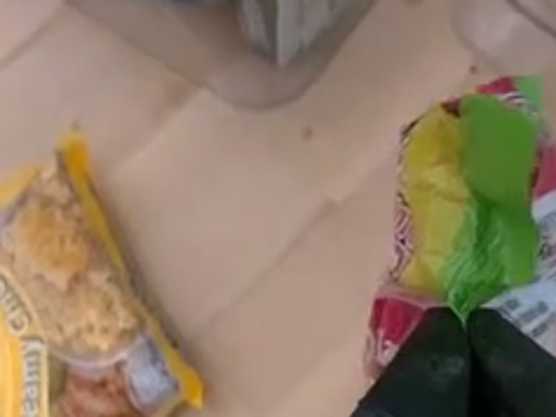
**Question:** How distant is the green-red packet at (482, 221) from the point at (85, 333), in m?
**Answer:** 0.245 m.

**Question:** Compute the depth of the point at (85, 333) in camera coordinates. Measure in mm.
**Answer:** 319 mm.

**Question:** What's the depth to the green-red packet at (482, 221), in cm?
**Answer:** 10.2 cm.

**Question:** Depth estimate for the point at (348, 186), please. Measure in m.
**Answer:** 0.351 m.

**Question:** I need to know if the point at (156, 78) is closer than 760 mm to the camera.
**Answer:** Yes.

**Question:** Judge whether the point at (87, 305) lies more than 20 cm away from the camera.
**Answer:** Yes.

